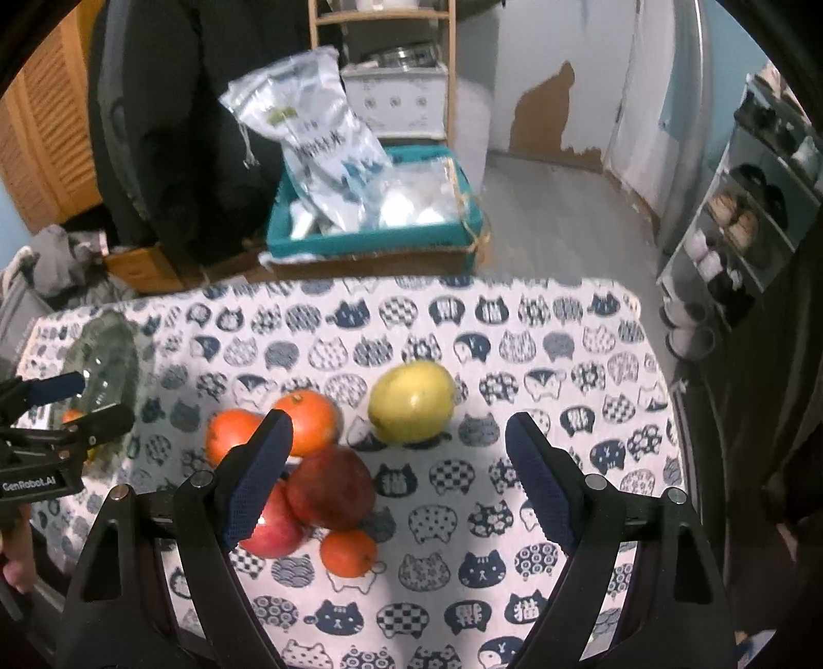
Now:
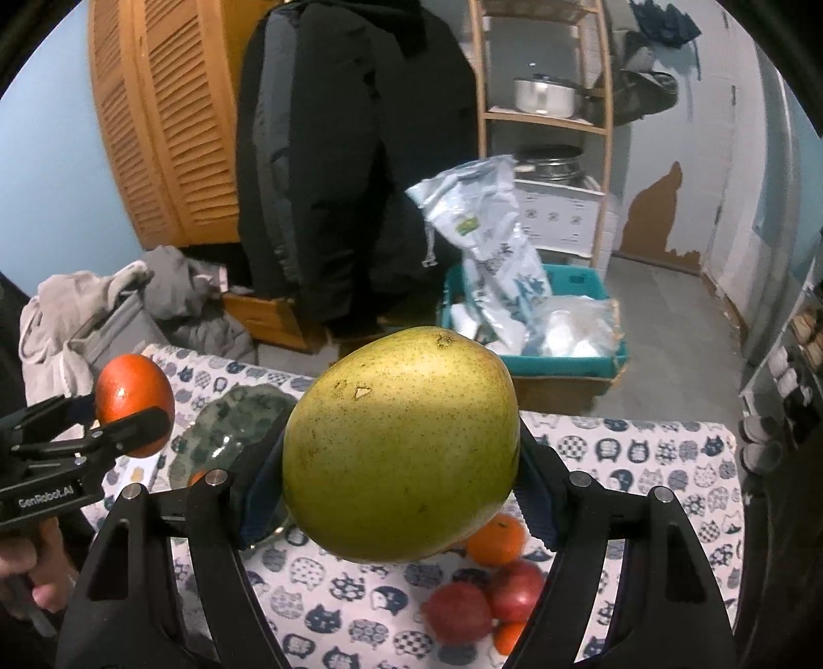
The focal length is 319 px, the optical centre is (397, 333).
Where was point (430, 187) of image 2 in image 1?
[237, 88]
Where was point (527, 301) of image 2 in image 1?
[360, 180]
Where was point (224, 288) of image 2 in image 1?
[105, 252]
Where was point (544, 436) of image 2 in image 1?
[361, 302]
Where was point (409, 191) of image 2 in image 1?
[221, 98]
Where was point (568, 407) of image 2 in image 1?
hidden
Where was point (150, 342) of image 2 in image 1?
[39, 317]
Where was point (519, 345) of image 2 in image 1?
[354, 225]
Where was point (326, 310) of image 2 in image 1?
[174, 237]
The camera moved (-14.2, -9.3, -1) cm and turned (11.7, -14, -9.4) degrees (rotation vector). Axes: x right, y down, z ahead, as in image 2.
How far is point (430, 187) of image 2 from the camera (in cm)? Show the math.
In image 1: (237, 88)
Lens distortion: too large to triangulate
Depth ≈ 46.8 cm
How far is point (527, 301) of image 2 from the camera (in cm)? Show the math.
In image 1: (360, 180)
Lens distortion: too large to triangulate
Depth ≈ 54.9 cm
